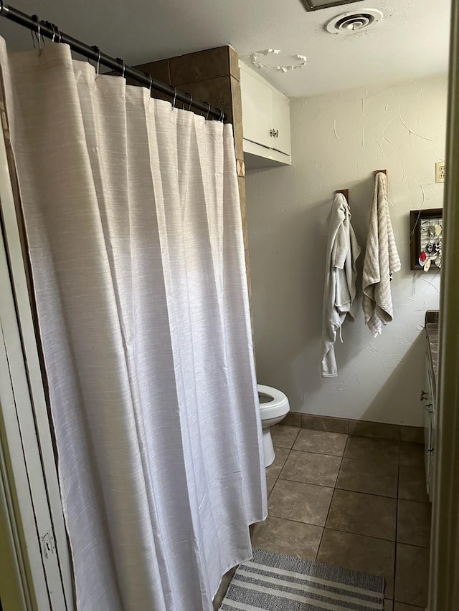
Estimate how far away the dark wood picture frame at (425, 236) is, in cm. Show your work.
Endpoints: (425, 209), (425, 271)
Physical size ≈ 37.0 cm
Size in the image = 271 - 209 = 62 px
Focal length ≈ 430 px
Depth = focal length · physical size / size in the image = 430 · 37.0 / 62 = 256.6 cm
